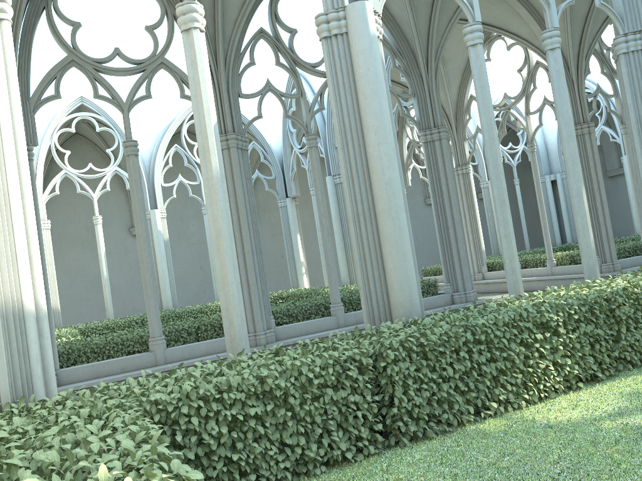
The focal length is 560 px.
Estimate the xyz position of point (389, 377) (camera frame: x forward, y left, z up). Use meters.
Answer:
(4.37, -0.53, -1.08)

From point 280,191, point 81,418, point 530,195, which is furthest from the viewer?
point 530,195

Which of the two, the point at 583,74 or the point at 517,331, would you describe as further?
the point at 583,74

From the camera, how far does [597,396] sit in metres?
4.80

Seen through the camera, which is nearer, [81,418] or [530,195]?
[81,418]

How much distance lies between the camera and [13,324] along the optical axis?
397 centimetres

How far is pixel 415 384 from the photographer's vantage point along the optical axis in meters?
4.38

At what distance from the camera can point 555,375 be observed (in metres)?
4.96

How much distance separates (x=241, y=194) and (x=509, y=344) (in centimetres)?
586

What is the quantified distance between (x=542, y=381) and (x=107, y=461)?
3967mm

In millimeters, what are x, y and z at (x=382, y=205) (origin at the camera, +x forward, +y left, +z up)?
(5398, -593, 338)

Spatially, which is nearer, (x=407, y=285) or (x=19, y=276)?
(x=19, y=276)

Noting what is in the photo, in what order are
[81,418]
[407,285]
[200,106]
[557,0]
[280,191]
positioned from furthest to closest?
1. [280,191]
2. [557,0]
3. [407,285]
4. [200,106]
5. [81,418]

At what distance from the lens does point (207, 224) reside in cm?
1816

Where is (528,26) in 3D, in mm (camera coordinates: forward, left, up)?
(14034, -5230, 5404)

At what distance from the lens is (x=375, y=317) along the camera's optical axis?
17.9ft

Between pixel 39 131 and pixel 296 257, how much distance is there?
9.03m

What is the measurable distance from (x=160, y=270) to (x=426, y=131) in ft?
31.3

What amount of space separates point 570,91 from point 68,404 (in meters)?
13.8

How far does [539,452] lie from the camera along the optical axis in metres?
3.70

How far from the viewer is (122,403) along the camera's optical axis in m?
3.58

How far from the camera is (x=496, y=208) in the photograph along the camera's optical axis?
6370mm

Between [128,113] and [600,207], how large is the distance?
11050 millimetres
